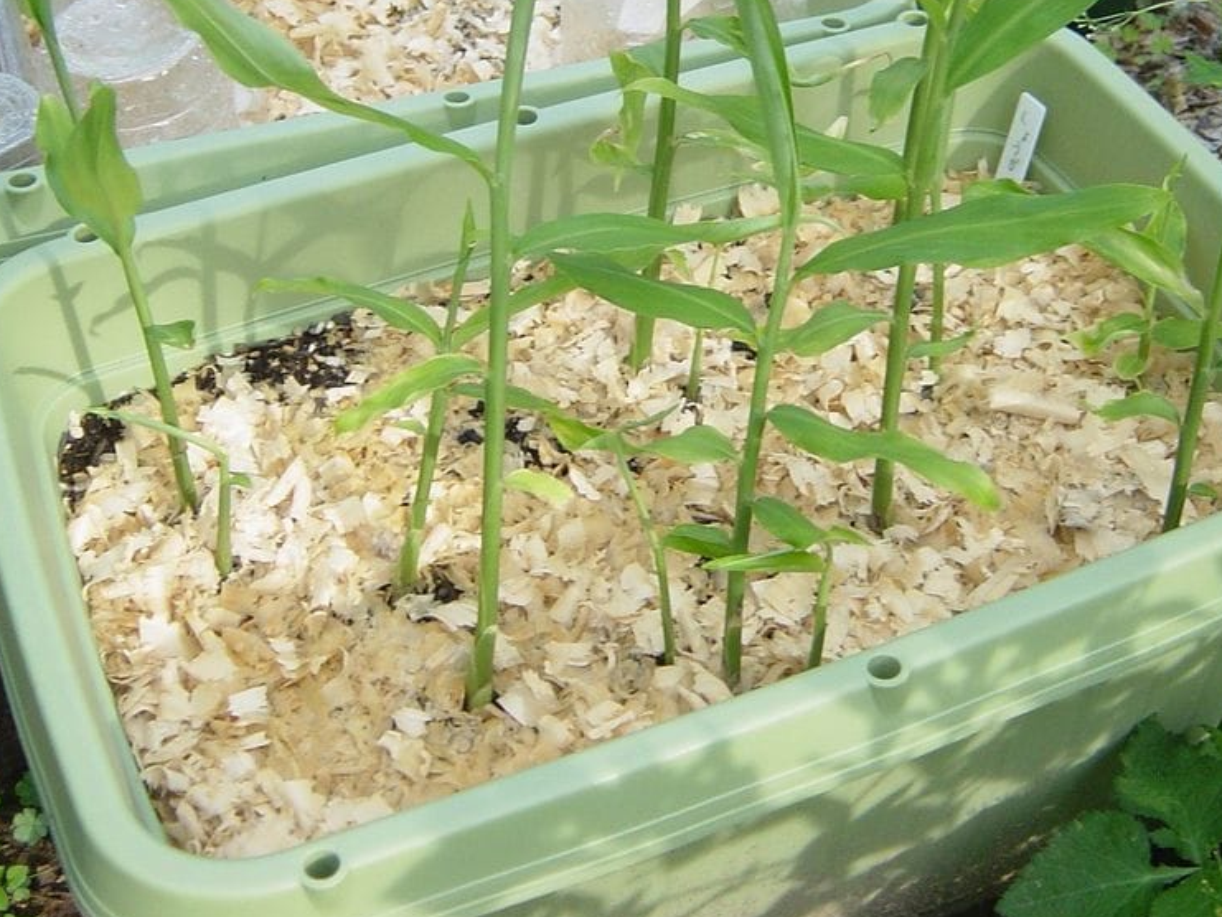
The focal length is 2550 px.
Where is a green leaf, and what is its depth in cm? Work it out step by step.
Position in the image: (988, 231)
Opposite edges: (802, 271), (1158, 198)
Size in pixels = sqrt((1158 - 802)^2 + (271 - 198)^2) = 363 px
Actual size: about 15.3 cm
Distance = focal length * actual size / size in pixels = 2550 * 15.3 / 363 = 107.5 cm
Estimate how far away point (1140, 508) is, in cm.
127.9
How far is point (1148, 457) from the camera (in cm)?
129.6
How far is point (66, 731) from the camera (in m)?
1.058
